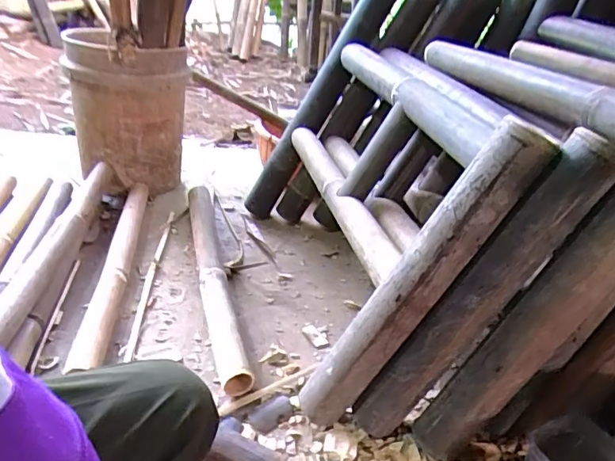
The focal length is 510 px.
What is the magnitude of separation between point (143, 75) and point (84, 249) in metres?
0.397

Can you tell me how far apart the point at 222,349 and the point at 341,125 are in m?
0.585

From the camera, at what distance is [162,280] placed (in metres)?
1.014

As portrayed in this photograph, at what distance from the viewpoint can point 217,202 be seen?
4.274 ft

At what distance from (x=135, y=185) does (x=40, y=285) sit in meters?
0.466

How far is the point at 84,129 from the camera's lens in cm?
117.2

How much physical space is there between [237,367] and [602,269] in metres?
0.511

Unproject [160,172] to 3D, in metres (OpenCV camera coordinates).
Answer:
(-0.357, -0.141, 1.247)

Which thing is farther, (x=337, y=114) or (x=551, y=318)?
(x=337, y=114)

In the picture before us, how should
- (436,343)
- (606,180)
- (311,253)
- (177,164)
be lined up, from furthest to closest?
(177,164), (311,253), (436,343), (606,180)

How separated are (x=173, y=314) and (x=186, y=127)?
1379mm

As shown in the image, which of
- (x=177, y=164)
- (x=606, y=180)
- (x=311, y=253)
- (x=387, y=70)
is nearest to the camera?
(x=606, y=180)

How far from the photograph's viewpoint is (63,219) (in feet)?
3.141

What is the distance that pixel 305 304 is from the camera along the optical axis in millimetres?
1002

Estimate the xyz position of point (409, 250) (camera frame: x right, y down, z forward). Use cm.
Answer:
(13.2, 2.6, 66.7)

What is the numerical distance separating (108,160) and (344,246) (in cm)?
59.1

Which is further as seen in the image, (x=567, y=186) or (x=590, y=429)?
(x=590, y=429)

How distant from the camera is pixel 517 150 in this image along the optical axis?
0.584 m

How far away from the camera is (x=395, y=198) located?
925 millimetres

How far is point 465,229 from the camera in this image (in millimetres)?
615

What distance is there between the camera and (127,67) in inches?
42.27

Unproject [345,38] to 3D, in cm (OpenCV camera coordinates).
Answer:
(8.0, -40.8, 109.1)

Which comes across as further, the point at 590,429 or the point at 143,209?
the point at 143,209
